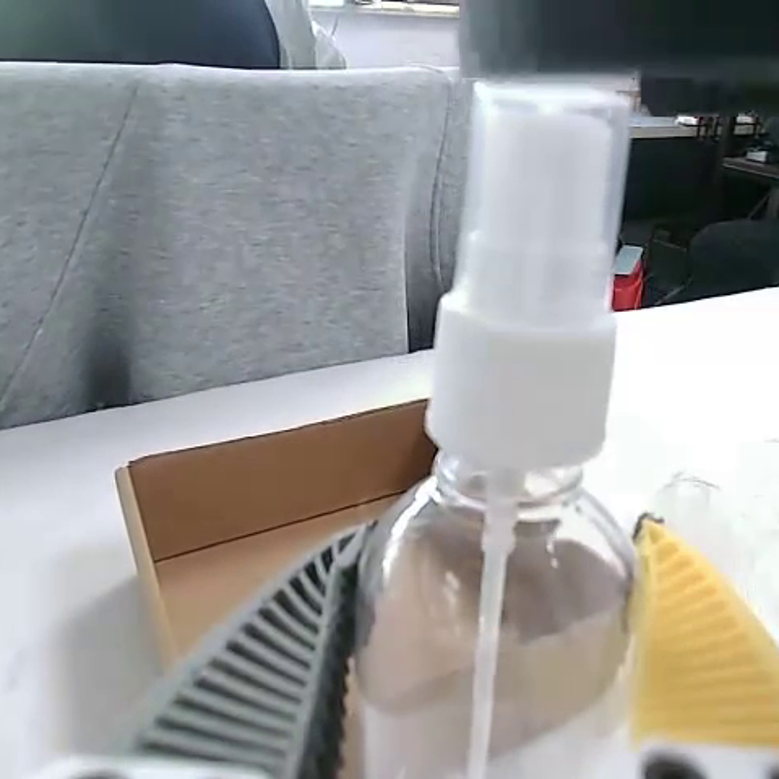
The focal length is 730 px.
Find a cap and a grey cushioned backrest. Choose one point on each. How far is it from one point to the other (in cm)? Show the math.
Cap: at (526, 320), depth: about 8.3 cm
Grey cushioned backrest: at (244, 236), depth: about 45.9 cm
Gap across the image: about 16.9 cm
Depth gap = 45.9 - 8.3 = 37.6 cm
Total distance = sqrt(gap across the image^2 + depth gap^2) = sqrt(16.9^2 + 37.6^2) = 41.2 cm
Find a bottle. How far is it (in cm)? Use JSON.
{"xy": [494, 625], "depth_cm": 9.5}
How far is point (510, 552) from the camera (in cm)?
9.5
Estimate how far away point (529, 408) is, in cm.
8.6
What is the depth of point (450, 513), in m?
0.099
